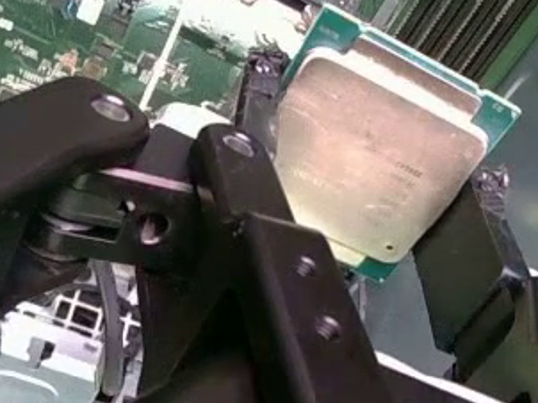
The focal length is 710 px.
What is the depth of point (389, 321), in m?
0.287
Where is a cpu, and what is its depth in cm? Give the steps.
Position in the image: (378, 145)
Edge pixels: (277, 100), (454, 198)
Span in pixels = √((454 - 277)² + (198 - 100)²) = 202 px
Physical span ≈ 4.3 cm
Distance from the camera = focal length × physical span / span in pixels = 710 × 4.3 / 202 = 15.1 cm
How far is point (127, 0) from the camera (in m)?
0.246
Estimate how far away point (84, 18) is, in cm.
23.6
